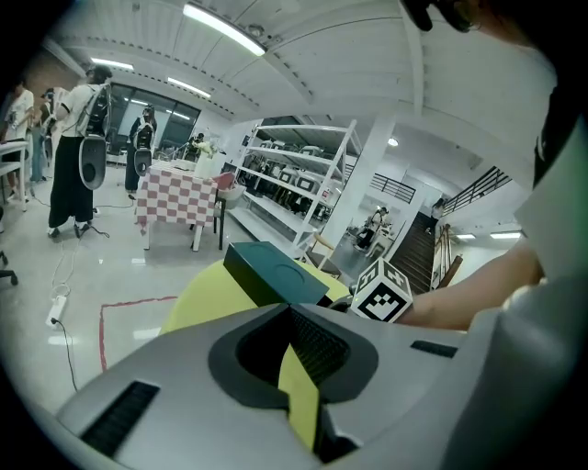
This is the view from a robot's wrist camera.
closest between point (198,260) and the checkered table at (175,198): the checkered table at (175,198)
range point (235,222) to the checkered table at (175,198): 162 centimeters
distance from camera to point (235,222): 261 centimeters
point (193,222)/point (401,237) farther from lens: point (401,237)
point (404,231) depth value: 274 centimeters
